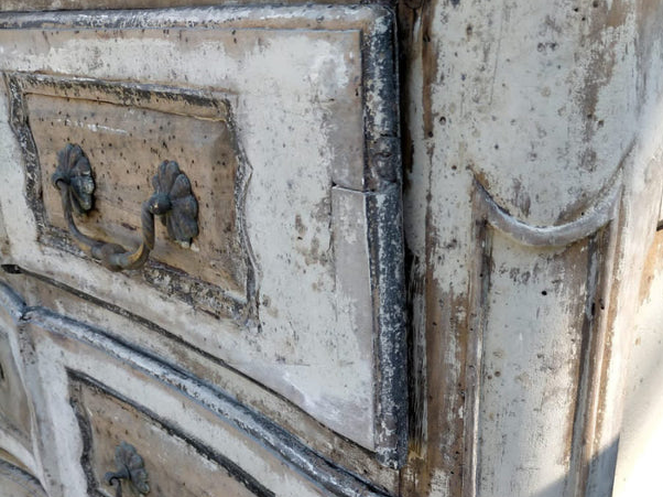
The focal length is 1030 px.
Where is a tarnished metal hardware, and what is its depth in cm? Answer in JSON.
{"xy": [159, 204], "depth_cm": 69.7}
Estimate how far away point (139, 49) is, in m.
0.693
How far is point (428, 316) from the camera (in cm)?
62.5
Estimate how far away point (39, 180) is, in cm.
83.2
